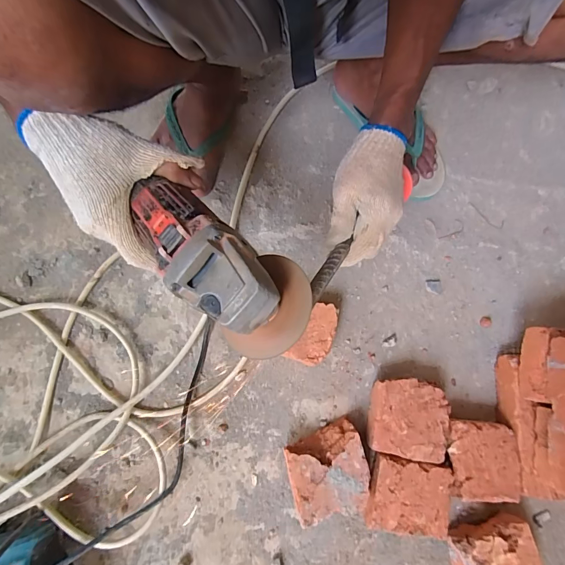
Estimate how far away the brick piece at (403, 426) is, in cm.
55.1
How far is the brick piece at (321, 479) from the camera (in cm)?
52.4
